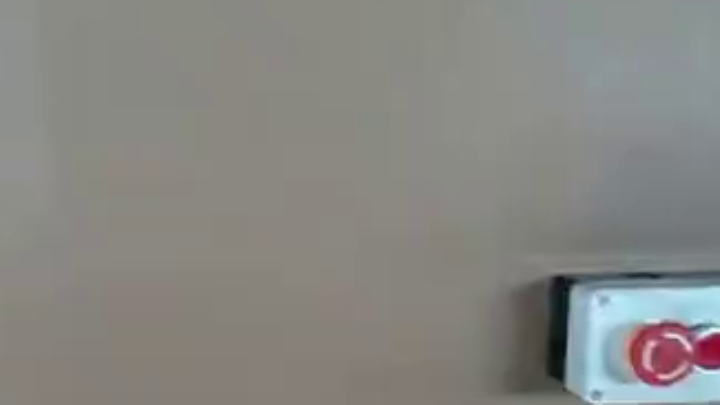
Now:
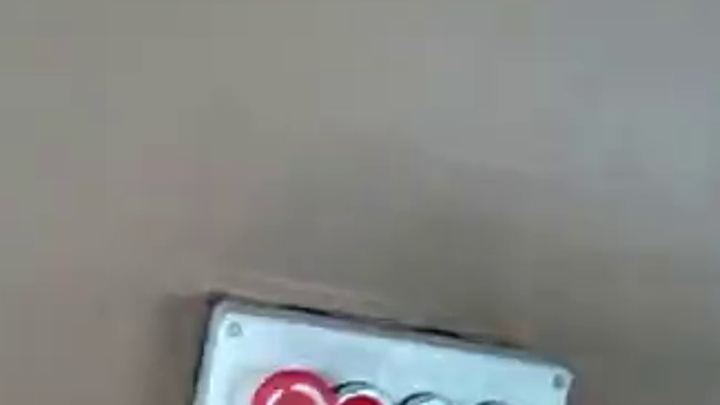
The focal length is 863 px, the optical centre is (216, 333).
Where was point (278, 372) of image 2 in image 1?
[645, 327]
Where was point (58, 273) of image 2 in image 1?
[437, 284]
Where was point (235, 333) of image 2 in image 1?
[603, 303]
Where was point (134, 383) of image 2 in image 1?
[504, 357]
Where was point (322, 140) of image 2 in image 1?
[624, 142]
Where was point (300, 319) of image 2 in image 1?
[647, 285]
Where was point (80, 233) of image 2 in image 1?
[449, 251]
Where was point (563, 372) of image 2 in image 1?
out of view
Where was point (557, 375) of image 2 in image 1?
out of view
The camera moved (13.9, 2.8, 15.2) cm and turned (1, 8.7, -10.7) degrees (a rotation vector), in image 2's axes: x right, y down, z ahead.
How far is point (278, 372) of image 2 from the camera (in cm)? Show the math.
Match in image 1: (645, 327)
Lens distortion: small
With the camera's turn undone = (645, 327) rotated by (-1, -8.7, 10.7) degrees = (486, 405)
Shift in x = 486 - 278 = 208 px
Pixels from centre = 486 - 216 = 270 px
Depth = (focal length × move right - pixels from centre × move ahead) / shift = (863 × 13.9 - 270 × 15.2) / 208 = (11995.7 - 4104) / 208 = 7891.7 / 208 = 37.9 cm
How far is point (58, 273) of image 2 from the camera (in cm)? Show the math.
Match in image 1: (437, 284)
Lens distortion: small
With the camera's turn undone = (437, 284) rotated by (-1, -8.7, 10.7) degrees = (306, 329)
Shift in x = 306 - 58 = 248 px
Pixels from centre = 306 - 216 = 90 px
Depth = (focal length × move right - pixels from centre × move ahead) / shift = (863 × 13.9 - 90 × 15.2) / 248 = (11995.7 - 1368) / 248 = 10627.7 / 248 = 42.9 cm
